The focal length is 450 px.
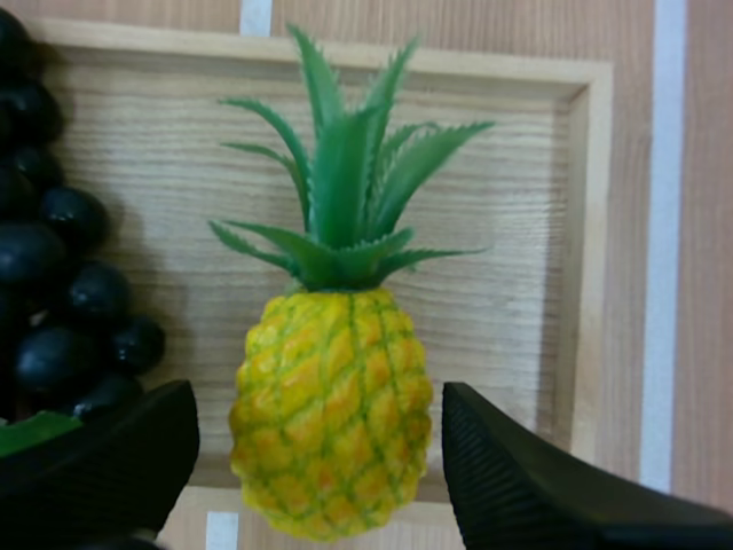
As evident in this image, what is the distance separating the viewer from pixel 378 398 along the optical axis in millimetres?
108

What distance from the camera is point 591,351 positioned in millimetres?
148

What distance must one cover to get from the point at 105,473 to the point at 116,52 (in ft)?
0.466

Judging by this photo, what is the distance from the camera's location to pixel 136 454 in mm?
89

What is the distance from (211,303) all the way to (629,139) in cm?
17.3

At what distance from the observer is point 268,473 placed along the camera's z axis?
10.7cm

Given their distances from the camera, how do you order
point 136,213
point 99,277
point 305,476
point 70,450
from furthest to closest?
point 136,213
point 99,277
point 305,476
point 70,450

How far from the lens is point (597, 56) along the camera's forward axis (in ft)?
0.571

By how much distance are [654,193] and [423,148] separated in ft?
0.384

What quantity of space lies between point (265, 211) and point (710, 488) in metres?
0.201

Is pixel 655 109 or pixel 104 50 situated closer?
pixel 104 50

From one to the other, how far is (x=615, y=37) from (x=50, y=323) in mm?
224

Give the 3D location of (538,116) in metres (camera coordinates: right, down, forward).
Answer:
(0.063, -0.061, 0.164)

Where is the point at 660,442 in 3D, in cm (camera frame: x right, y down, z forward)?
(11.3, 6.3, 17.0)

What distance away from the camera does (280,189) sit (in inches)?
6.47

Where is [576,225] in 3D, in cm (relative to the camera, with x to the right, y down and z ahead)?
(7.2, -1.9, 15.4)

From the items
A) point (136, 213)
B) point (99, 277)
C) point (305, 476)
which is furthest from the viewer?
point (136, 213)

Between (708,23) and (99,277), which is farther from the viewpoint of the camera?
(708,23)

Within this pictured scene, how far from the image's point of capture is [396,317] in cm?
11.8

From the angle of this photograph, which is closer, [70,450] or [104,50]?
[70,450]

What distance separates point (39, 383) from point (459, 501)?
0.115 metres

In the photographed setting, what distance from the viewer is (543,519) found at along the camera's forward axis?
0.201ft

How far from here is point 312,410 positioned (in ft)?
0.339
